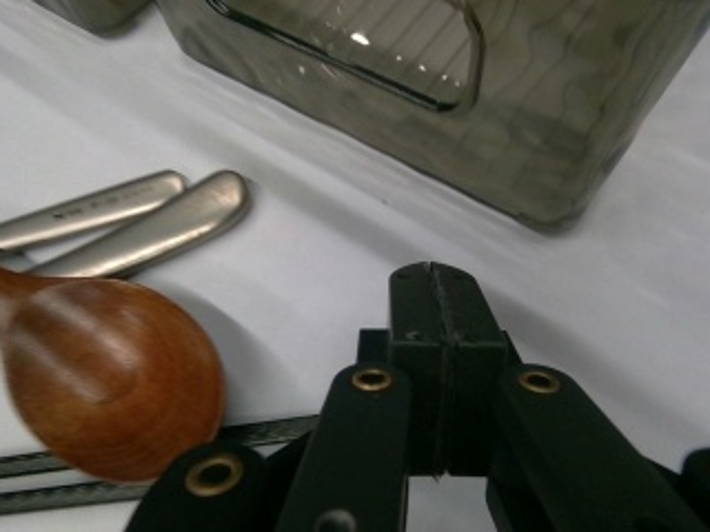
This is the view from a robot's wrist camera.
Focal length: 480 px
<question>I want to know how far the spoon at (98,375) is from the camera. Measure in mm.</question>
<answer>about 114 mm</answer>
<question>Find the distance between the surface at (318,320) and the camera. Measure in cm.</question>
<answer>about 12.9 cm</answer>
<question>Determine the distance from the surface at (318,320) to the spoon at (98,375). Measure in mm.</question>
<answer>about 53 mm</answer>
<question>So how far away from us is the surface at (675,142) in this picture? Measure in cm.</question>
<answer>about 13.9 cm</answer>
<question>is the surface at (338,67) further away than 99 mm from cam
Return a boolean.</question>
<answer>true</answer>
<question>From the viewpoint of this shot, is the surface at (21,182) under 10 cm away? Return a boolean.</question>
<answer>false</answer>
